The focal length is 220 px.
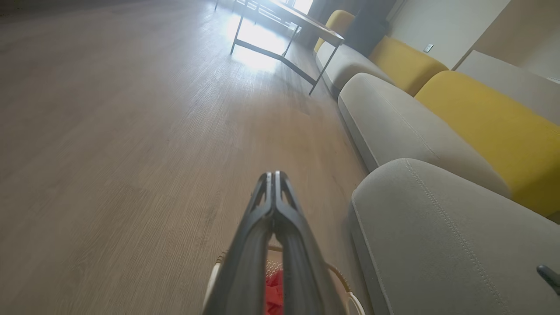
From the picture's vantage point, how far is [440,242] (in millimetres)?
454

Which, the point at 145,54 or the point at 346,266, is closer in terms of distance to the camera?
the point at 346,266

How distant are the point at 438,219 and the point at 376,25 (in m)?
2.715

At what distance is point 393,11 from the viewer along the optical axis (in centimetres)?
320.7

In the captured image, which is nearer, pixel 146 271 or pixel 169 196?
pixel 146 271

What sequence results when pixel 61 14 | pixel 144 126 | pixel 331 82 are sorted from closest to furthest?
pixel 144 126, pixel 61 14, pixel 331 82

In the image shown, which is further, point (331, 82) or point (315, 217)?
point (331, 82)

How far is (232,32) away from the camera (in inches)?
84.31

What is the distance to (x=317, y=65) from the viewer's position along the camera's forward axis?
8.121 feet

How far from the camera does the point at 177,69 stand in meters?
1.135

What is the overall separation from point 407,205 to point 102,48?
1420 mm

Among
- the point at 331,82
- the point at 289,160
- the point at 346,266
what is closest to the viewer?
the point at 346,266

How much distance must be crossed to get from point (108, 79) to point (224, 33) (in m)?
1.367

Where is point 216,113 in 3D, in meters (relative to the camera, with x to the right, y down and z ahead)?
(-0.284, -0.167, 0.992)

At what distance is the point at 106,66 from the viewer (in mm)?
919

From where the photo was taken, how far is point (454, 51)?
79.72 inches

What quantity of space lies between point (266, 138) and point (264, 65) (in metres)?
0.997

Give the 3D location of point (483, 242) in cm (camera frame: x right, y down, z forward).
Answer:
(43.0, 19.5, 42.7)

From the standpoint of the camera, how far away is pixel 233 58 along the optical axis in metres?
1.596

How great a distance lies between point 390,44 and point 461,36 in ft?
2.107

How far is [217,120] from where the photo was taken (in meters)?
0.954

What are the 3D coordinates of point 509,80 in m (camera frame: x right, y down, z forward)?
(1.794, -0.532, 1.570)
